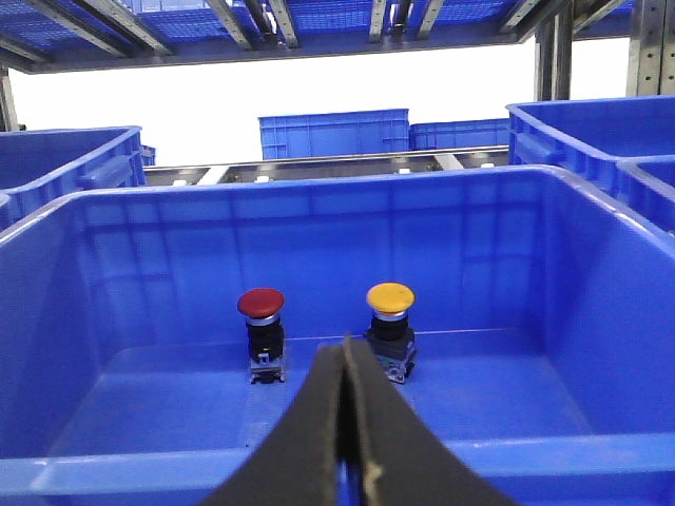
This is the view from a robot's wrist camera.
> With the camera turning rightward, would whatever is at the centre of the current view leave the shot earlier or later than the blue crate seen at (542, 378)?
Earlier.
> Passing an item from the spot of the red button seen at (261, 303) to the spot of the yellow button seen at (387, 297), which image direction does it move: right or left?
Right.
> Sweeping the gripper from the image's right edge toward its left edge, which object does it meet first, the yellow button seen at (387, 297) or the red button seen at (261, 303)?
The yellow button.
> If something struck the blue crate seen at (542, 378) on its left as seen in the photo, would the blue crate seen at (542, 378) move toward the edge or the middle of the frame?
The edge.
